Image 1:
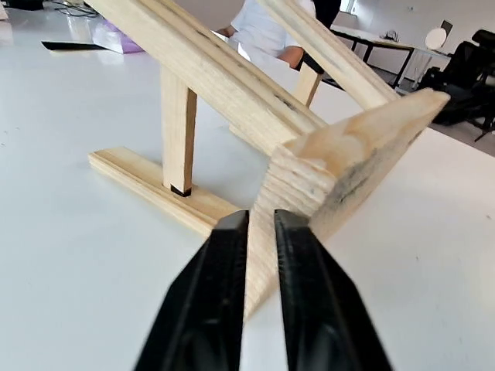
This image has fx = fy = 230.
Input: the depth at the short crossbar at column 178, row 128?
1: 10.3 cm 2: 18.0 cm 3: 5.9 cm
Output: 2
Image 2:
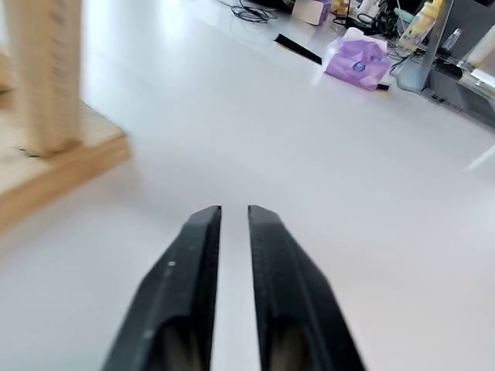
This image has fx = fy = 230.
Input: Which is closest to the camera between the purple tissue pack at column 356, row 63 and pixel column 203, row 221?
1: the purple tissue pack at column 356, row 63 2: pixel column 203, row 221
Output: 2
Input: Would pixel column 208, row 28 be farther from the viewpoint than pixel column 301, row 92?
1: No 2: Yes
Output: 2
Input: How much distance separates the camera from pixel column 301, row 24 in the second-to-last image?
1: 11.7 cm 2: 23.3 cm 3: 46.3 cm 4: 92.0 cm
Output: 2
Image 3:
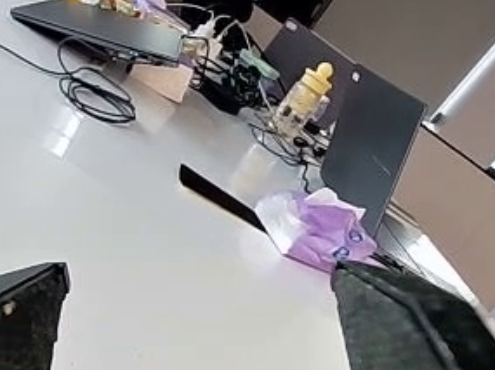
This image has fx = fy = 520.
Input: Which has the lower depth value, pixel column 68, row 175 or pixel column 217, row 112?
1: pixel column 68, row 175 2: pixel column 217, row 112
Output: 1
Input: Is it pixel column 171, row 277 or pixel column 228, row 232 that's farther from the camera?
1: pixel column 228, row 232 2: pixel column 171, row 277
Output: 1
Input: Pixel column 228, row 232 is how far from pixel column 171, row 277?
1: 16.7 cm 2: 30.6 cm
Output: 1
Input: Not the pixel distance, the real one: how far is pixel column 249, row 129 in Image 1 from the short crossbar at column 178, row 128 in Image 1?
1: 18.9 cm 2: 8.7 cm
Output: 2
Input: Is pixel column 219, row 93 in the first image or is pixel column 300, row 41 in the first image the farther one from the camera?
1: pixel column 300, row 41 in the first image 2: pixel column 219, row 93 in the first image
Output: 1
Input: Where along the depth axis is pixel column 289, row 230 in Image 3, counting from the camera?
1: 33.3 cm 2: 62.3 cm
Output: 2
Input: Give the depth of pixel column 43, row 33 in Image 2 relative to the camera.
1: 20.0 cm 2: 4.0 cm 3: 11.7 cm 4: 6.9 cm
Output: 3
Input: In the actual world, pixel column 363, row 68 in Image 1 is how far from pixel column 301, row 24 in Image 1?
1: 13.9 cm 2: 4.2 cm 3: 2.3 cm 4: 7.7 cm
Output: 4
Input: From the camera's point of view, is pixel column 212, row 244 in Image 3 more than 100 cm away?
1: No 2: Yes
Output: 1
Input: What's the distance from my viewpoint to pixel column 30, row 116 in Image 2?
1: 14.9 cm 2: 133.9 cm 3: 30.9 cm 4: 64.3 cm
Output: 1
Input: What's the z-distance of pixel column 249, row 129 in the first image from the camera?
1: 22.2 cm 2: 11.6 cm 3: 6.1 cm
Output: 2
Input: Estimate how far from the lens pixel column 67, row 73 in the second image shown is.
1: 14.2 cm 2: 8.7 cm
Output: 1
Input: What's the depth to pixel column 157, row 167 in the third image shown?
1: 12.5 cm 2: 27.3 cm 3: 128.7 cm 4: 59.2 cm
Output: 4
